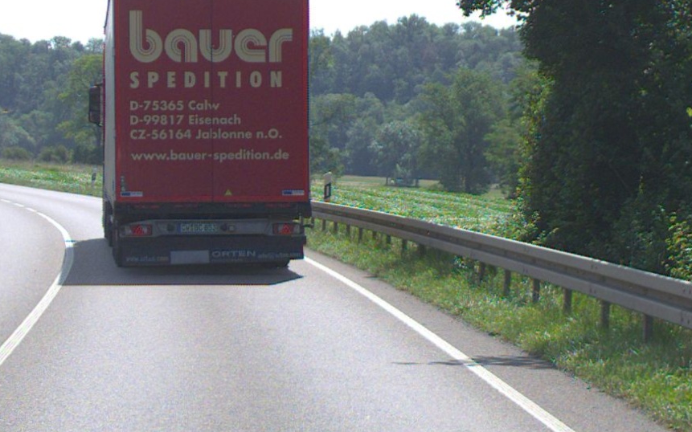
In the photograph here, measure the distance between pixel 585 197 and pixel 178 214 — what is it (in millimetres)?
5893

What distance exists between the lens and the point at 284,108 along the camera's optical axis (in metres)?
34.7

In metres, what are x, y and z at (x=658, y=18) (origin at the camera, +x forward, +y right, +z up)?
(36.57, 4.14, 2.60)

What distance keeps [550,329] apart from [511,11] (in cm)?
1744

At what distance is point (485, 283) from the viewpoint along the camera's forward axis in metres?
30.1

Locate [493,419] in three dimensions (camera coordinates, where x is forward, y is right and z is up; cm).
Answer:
(1655, 89, -121)

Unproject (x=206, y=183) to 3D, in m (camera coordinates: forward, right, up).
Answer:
(34.69, -1.76, 0.40)

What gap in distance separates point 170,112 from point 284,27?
1.78 meters

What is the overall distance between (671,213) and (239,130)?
216 inches

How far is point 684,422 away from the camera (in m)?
16.1

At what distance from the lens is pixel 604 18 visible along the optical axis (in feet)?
120

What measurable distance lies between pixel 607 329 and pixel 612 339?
143 cm

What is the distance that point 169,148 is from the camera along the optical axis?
34.7m

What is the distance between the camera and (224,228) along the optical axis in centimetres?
3509

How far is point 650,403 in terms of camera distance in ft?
57.7

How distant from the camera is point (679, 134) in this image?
3549 centimetres

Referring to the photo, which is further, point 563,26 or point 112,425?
point 563,26

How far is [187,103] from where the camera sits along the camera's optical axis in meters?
34.7

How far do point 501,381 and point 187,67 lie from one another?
16071 millimetres

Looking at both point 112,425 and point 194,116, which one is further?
point 194,116
